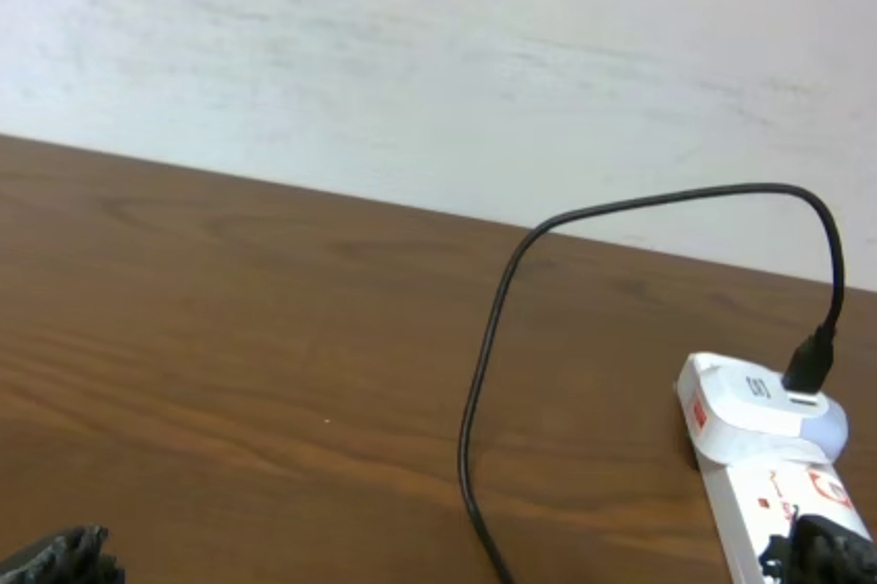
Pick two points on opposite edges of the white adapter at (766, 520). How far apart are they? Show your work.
Physical size ≈ 6.1 cm
Endpoints: (720, 534), (848, 496)
Size in the image = sqrt((848 - 720)^2 + (534 - 496)^2) = 134 px
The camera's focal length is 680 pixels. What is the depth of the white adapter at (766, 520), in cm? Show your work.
Distance = focal length * physical size / size in the image = 680 * 6.1 / 134 = 31.0 cm
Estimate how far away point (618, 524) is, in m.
0.313
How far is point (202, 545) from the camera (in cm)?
27.9
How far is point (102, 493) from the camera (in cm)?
29.7
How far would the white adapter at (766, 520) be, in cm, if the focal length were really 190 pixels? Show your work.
Distance = focal length * physical size / size in the image = 190 * 6.1 / 134 = 8.6 cm
